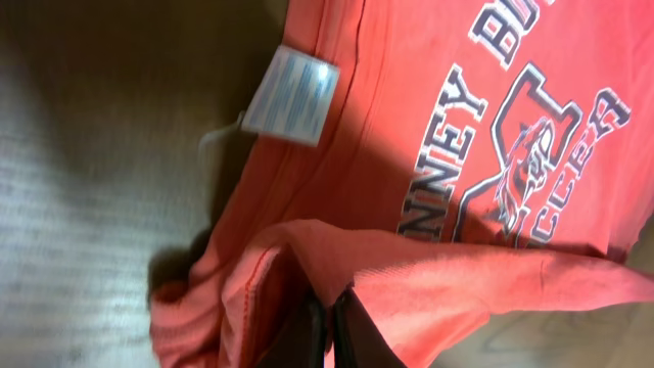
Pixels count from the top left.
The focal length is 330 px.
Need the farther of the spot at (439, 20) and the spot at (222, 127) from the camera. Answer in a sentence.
From the camera's viewpoint, the farther of the spot at (439, 20) and the spot at (222, 127) is the spot at (439, 20).
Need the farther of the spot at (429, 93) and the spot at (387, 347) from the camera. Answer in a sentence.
From the camera's viewpoint, the farther of the spot at (429, 93) and the spot at (387, 347) is the spot at (429, 93).
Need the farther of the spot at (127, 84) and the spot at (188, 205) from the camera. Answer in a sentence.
From the camera's viewpoint, the farther of the spot at (127, 84) and the spot at (188, 205) is the spot at (188, 205).
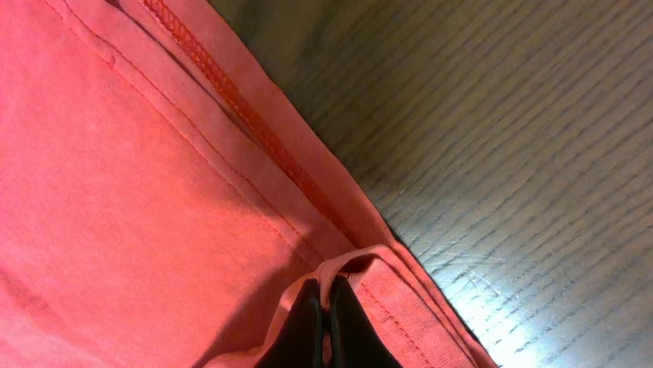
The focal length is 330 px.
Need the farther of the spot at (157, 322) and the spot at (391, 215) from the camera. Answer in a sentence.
From the camera's viewpoint, the farther of the spot at (157, 322) and the spot at (391, 215) is the spot at (157, 322).
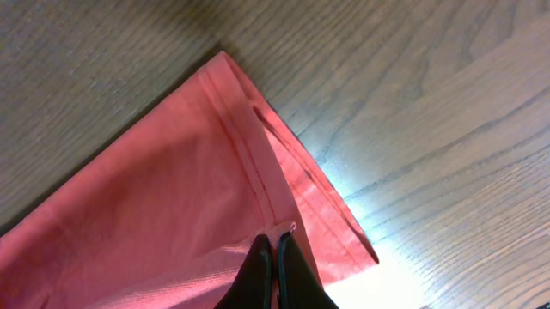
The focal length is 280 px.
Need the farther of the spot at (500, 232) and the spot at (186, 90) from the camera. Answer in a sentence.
From the camera's viewpoint, the farther of the spot at (500, 232) and the spot at (186, 90) is the spot at (500, 232).
